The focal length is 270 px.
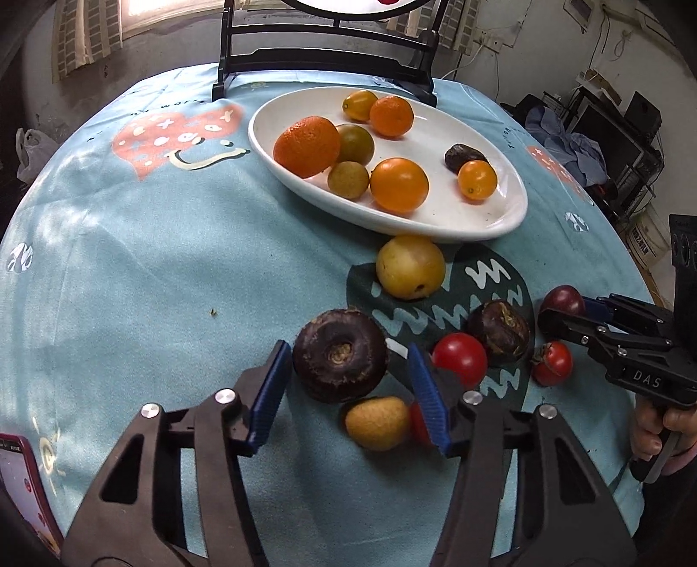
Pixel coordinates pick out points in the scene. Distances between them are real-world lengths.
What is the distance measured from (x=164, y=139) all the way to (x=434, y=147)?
29.0cm

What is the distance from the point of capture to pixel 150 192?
15.9 centimetres

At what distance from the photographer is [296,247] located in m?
0.155

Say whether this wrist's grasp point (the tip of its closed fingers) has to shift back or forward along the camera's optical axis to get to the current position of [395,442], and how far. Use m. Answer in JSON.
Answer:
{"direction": "back", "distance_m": 0.037}

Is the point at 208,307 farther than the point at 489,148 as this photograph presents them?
No

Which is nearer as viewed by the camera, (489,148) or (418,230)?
(418,230)

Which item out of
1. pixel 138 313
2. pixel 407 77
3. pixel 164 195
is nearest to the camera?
pixel 138 313

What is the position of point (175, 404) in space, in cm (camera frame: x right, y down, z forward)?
(-8.1, 6.0, 9.6)

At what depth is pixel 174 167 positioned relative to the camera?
0.177m

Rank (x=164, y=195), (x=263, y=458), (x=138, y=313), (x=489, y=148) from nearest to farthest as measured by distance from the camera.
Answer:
(x=263, y=458) < (x=138, y=313) < (x=164, y=195) < (x=489, y=148)

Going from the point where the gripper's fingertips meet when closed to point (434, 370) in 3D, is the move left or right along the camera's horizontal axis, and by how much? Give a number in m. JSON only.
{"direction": "right", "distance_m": 0.032}

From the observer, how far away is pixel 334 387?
104mm

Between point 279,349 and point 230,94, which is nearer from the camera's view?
point 279,349

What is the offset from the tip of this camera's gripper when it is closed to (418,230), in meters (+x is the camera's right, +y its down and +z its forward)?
(0.037, -0.059, 0.006)

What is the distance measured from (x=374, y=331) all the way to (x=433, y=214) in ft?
0.374

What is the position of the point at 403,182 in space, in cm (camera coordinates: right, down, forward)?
(3.4, -5.8, 15.6)

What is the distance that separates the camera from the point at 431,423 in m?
0.076

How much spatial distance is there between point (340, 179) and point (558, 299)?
0.172m

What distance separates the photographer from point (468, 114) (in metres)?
0.391

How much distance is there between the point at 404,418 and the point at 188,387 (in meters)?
0.098

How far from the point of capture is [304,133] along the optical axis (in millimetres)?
143

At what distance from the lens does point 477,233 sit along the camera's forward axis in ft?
0.469

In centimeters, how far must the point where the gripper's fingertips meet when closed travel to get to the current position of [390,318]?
3.0

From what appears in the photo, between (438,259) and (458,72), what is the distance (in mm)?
1211

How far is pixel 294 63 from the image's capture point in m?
0.323

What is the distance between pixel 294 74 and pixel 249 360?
1.552 ft

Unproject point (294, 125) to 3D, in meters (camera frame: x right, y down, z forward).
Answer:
(-0.034, -0.094, 0.145)
